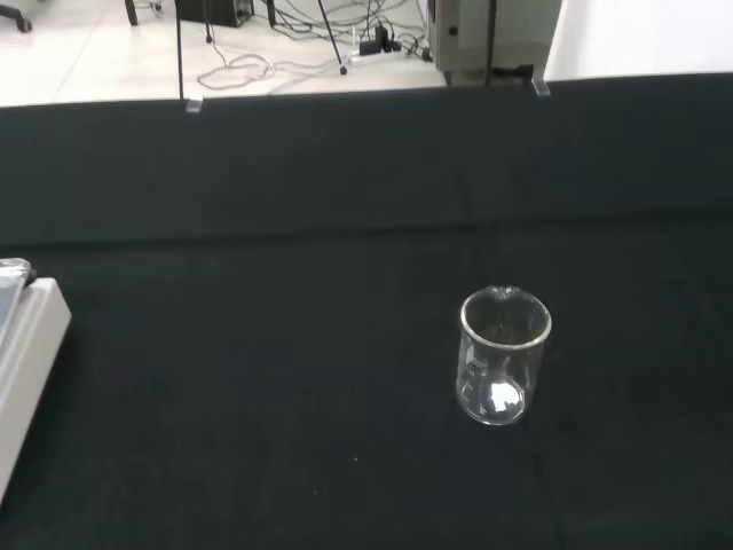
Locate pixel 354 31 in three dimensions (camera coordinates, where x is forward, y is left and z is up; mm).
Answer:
(2754, 60, 960)

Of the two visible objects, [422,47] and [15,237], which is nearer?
[15,237]

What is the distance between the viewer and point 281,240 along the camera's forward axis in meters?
0.755

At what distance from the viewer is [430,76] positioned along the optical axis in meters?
2.491

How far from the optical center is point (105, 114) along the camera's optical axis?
3.126ft

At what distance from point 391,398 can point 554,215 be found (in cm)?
32.3

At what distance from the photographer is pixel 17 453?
540mm

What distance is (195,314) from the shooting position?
669mm

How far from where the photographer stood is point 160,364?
622 millimetres

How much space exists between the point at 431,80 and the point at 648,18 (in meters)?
1.229

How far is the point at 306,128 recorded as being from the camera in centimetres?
92.9

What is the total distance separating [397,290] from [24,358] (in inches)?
13.19

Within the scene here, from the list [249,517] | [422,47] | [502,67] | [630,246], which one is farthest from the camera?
[422,47]

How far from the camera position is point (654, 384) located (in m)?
0.611

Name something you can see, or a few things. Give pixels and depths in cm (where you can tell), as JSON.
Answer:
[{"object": "scale", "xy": [25, 367], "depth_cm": 56.5}, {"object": "beaker", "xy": [502, 356]}]

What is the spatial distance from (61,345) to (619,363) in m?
0.502

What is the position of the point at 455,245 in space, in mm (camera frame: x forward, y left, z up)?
(750, -92, 33)

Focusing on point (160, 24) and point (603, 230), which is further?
point (160, 24)
